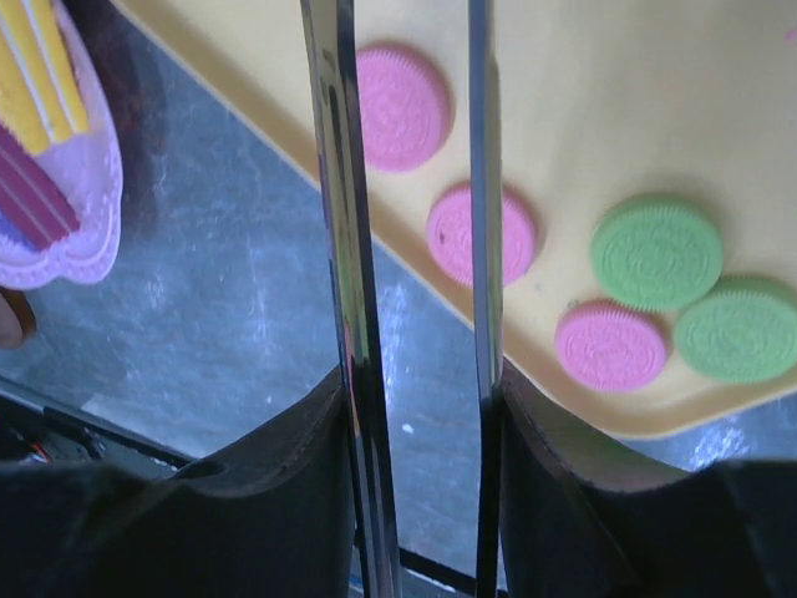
To drag the pink donut at [608, 339] away from the pink macaron at [402, 92], should I pull it rightward in the picture?
[a] no
[b] yes
[b]
If the yellow tray at [770, 106] swapped spots with whatever lies at the centre of the frame, would the yellow tray at [770, 106] head left or right?
[a] left
[b] right
[a]
If a spotlight crossed the photo starting at the right edge, would it light the yellow tray at [770, 106] before or after lighting the centre?
[a] before
[b] after
[a]
If motion from the pink donut at [608, 339]'s position to the pink macaron at [402, 92]'s position continued one more equal step, would it end up to the left or right of the pink macaron at [402, 92]?
[a] right
[b] left
[b]
